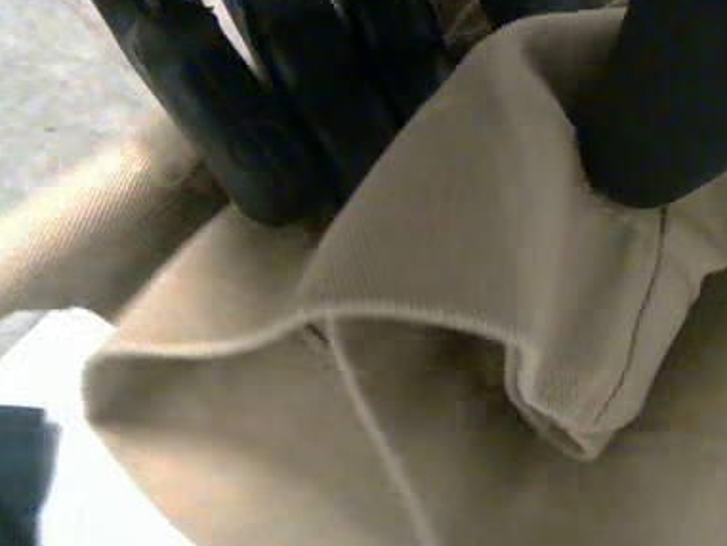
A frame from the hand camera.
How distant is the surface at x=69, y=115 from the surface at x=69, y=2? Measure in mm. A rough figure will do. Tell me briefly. Around 75 millimetres, point to point.
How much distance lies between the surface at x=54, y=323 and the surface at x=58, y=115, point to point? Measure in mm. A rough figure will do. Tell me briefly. Looks like 141 millimetres.
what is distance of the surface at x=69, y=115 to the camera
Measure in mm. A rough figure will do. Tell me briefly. Somewhere near 531 millimetres.
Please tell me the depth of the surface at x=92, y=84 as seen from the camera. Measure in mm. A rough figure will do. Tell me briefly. Roughly 534 millimetres.
